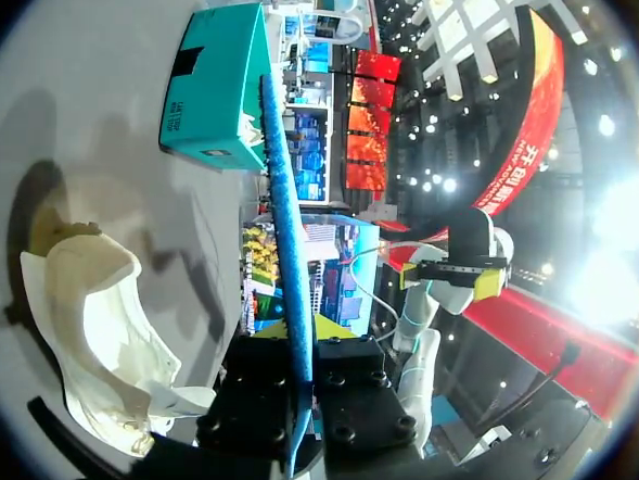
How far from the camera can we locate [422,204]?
602.0cm

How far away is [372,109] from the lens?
654.0 cm

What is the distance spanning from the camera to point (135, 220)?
24.4cm

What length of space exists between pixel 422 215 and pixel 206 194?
640.2 cm

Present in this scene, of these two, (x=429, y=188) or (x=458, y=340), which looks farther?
(x=429, y=188)

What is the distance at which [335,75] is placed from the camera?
242.70 inches

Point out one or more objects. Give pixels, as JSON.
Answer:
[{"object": "shoe", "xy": [96, 330]}, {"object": "insole", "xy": [285, 222]}]

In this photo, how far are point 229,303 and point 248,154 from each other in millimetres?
563

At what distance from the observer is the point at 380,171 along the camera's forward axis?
7.167 m

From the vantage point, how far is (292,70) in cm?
492.5

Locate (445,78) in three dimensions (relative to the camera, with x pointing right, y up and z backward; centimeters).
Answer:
(320.5, 401.1, -406.6)

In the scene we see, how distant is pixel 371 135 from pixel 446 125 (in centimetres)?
263.4

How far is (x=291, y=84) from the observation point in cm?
565.8

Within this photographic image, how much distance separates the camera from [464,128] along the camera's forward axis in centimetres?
422.3

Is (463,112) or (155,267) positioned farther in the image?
(463,112)

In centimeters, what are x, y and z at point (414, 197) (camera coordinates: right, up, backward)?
(286.0, 126.3, -638.1)

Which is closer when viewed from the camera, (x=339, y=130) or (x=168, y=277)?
(x=168, y=277)

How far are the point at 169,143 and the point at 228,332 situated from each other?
661 mm
